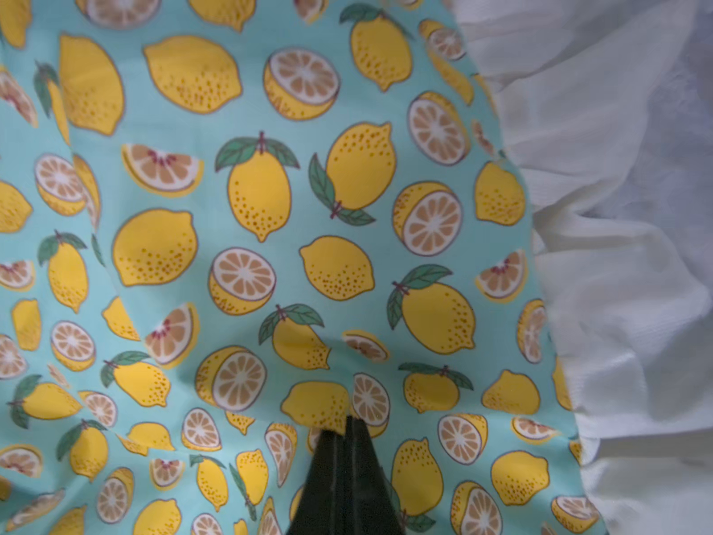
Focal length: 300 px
- the lemon pillowcase at pixel x=229, y=231 depth (m): 0.09
- pixel x=197, y=471 depth estimate (m): 0.14
- pixel x=239, y=170 camera depth (m): 0.08
- pixel x=51, y=449/pixel x=124, y=265 closer to camera: pixel x=124, y=265
- pixel x=291, y=249 depth value (m): 0.09
